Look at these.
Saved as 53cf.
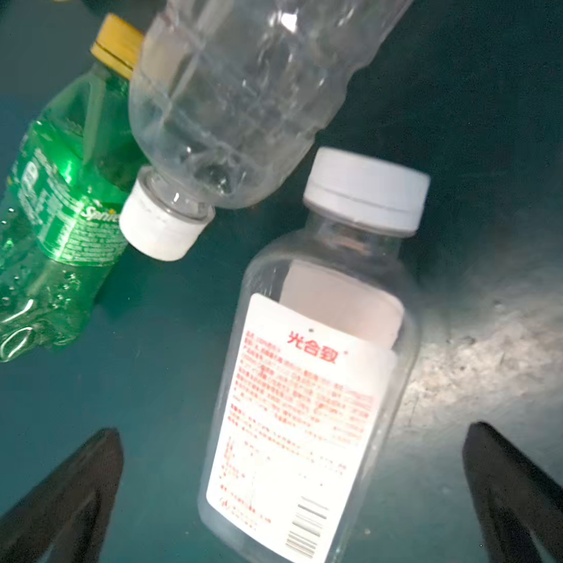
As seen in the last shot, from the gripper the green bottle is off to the left.
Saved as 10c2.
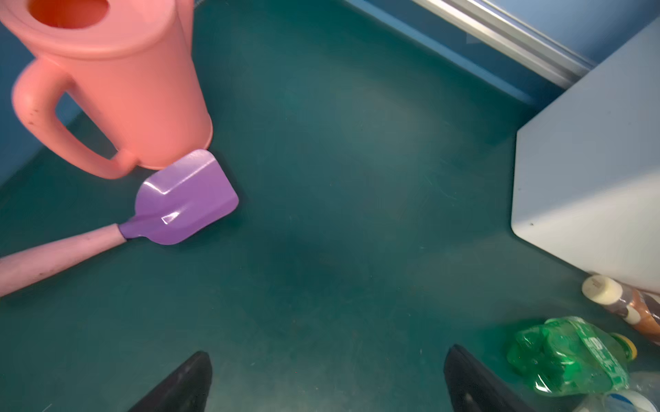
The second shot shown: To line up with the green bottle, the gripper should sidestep right.
